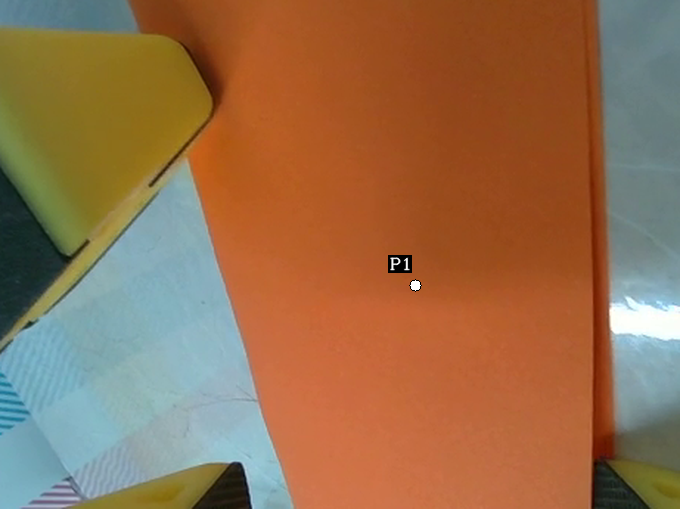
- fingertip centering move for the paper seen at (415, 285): left by 0.0 centimetres, up by 2.7 centimetres
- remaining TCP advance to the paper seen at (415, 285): 2.0 centimetres
